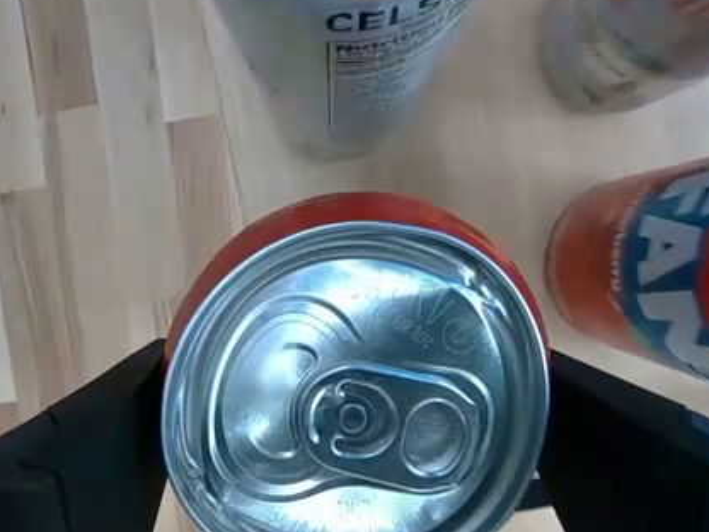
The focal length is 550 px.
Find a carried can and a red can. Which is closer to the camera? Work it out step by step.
Carried can: at (358, 389), depth ≈ 8.1 cm
Red can: at (696, 265), depth ≈ 12.6 cm
Compare the depths: 8.1 < 12.6
Closer: carried can
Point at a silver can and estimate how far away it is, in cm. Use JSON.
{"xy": [340, 23], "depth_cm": 8.3}
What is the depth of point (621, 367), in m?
0.221
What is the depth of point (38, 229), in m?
0.379
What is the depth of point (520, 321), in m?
0.083
